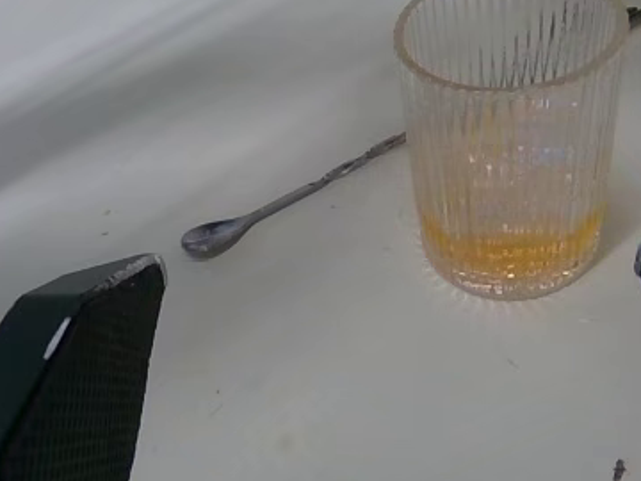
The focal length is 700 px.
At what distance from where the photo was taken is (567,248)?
23.4 centimetres

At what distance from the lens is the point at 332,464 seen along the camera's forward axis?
21.9 centimetres

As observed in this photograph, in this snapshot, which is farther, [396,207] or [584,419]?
[396,207]

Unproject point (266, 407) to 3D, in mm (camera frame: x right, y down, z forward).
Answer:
(-18, 56, 237)

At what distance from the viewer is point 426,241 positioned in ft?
0.86

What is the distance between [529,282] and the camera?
0.798ft

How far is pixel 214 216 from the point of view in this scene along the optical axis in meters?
0.30

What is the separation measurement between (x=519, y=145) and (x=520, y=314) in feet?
0.24

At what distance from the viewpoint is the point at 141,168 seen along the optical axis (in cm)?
33.5

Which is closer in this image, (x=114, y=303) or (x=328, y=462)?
(x=114, y=303)

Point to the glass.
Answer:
(513, 130)

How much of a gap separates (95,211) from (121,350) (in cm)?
24.7

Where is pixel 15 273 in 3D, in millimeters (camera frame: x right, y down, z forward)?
(-130, 14, 301)

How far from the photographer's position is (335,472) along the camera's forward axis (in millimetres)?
217

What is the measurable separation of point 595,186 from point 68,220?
0.23 metres

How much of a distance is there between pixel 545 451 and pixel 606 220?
0.327ft

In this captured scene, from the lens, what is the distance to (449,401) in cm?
22.7

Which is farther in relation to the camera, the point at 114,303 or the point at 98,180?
the point at 98,180
